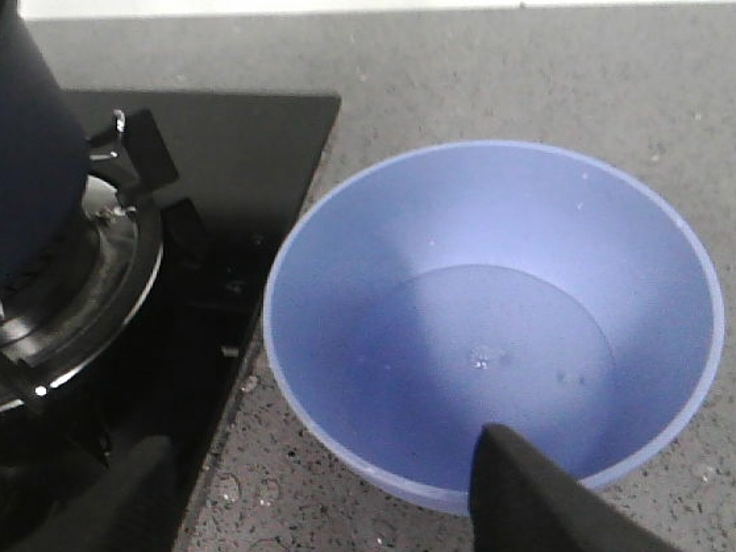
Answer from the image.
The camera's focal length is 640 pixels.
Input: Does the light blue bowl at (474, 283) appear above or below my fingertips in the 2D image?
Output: above
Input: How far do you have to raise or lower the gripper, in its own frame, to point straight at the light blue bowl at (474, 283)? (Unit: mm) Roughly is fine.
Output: down by 22
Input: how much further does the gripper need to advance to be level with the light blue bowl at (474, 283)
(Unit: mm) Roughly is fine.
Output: 172
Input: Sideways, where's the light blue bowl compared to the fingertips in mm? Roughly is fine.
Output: right by 68
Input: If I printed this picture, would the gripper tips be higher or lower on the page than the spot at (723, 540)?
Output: higher
